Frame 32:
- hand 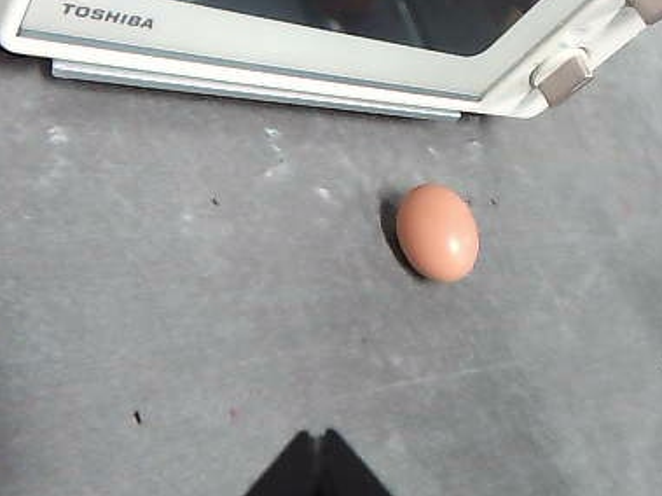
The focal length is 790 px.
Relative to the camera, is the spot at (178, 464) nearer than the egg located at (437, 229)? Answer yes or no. Yes.
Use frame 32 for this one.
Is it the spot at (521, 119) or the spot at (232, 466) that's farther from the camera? The spot at (521, 119).
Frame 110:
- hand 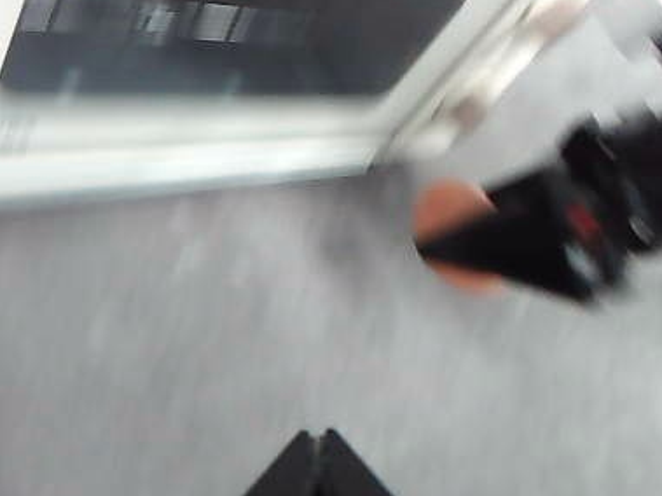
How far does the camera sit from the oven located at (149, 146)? 38.6 cm.
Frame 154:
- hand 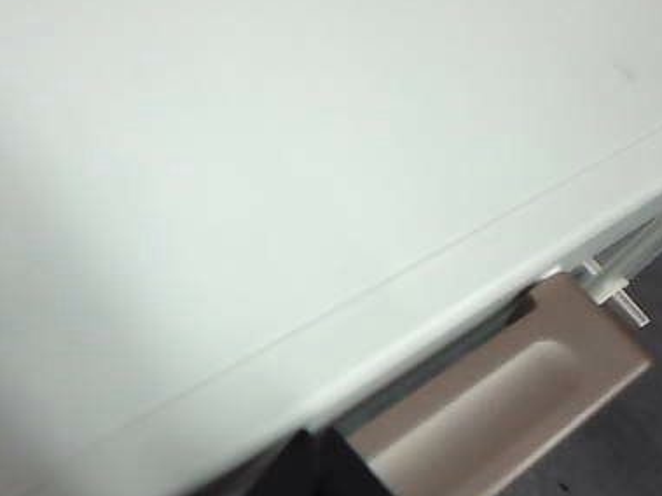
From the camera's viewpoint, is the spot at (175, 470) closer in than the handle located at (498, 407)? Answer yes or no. Yes.
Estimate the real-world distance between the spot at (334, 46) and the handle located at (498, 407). 8.0 cm.
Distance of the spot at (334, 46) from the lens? 16.7 cm.
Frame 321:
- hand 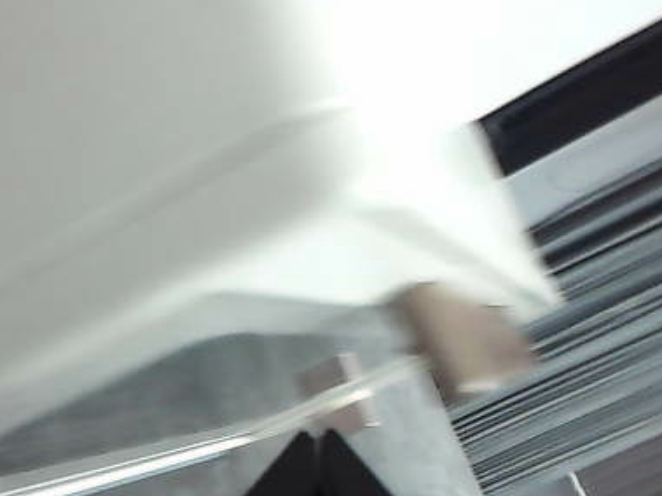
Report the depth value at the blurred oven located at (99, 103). 10.5 cm.
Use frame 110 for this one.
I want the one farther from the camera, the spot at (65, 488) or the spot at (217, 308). The spot at (217, 308).
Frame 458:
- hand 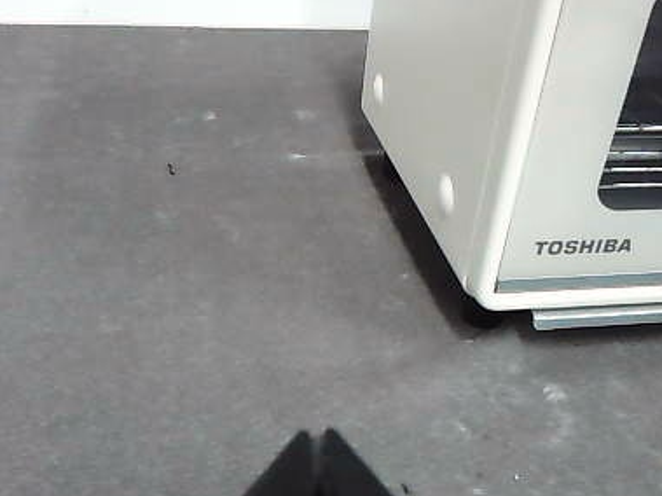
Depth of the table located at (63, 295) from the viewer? 35.2 cm.
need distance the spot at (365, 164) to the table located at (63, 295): 21.0 cm.
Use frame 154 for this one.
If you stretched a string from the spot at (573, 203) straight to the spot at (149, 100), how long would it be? 8.5 cm.
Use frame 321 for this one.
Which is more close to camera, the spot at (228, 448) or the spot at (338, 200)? The spot at (338, 200).
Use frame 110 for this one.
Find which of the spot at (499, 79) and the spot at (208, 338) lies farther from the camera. The spot at (499, 79).
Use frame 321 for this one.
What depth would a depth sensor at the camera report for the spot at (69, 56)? 10.8 cm.
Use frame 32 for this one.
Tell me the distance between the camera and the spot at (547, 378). 47.4 cm.
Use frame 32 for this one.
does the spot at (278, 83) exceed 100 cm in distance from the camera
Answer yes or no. No.
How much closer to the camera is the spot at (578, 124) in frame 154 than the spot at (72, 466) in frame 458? 9.6 cm.
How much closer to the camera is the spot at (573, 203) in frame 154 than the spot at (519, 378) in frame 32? 30.0 cm.
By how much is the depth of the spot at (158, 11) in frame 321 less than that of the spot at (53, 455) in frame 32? 18.8 cm.
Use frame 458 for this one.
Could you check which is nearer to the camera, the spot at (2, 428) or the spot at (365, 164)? The spot at (2, 428).
